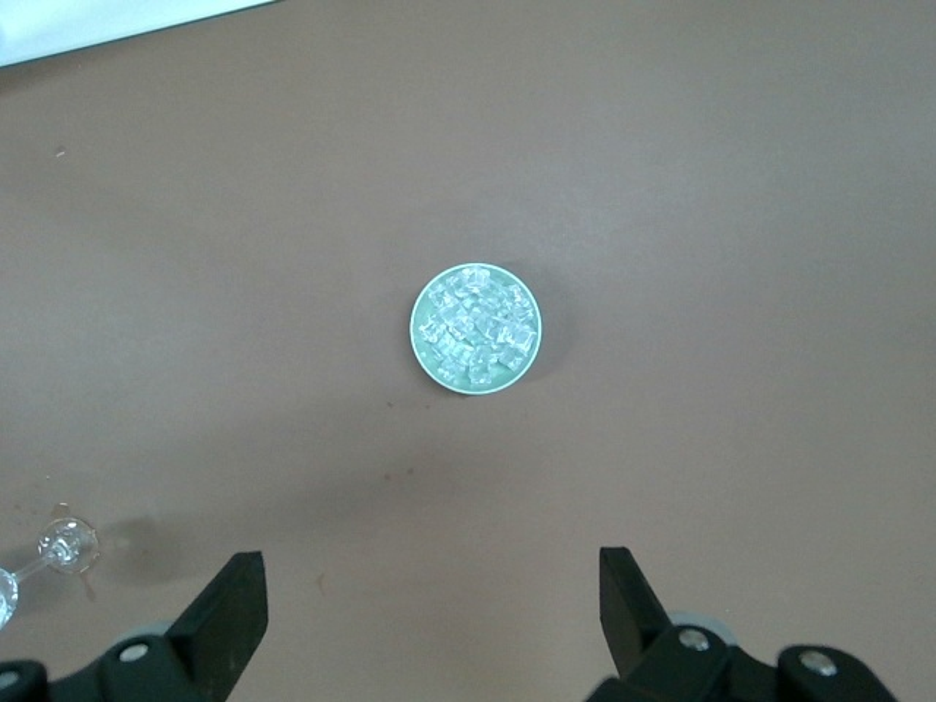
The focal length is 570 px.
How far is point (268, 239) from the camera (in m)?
0.628
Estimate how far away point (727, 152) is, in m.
0.606
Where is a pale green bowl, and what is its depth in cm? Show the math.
Location: (502, 376)
Edges: (410, 329), (540, 329)
Span in the image = 540 - 410 = 130 px
Physical span ≈ 13.4 cm
Depth = focal length * physical span / span in the image = 570 * 13.4 / 130 = 58.8 cm
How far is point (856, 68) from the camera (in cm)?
59.4
